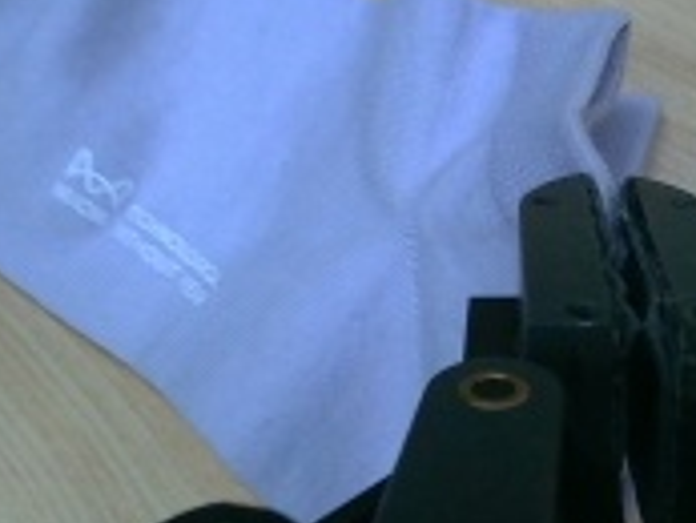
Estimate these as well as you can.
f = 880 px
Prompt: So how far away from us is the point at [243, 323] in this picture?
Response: 0.16m

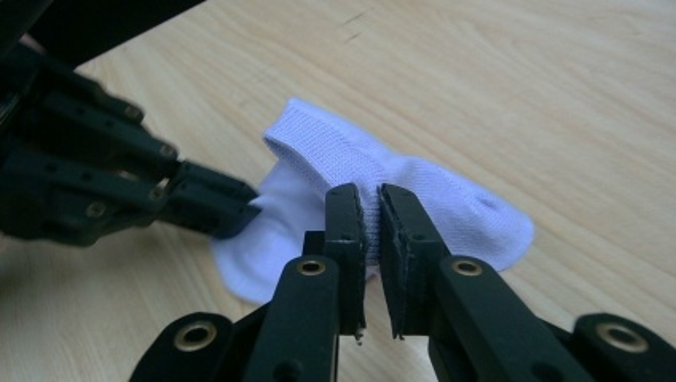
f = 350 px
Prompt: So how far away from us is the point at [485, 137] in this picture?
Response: 0.19m

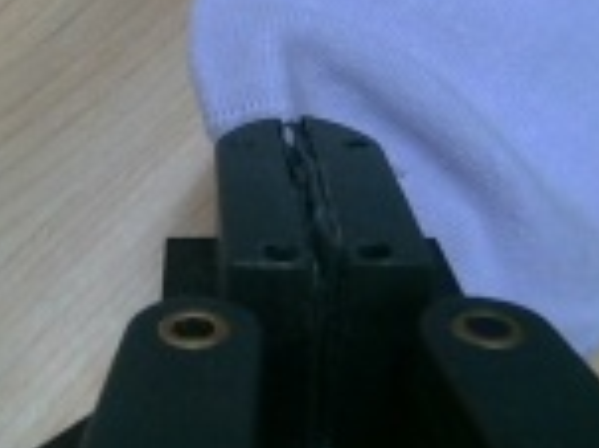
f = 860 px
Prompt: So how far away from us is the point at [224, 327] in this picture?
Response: 0.07m

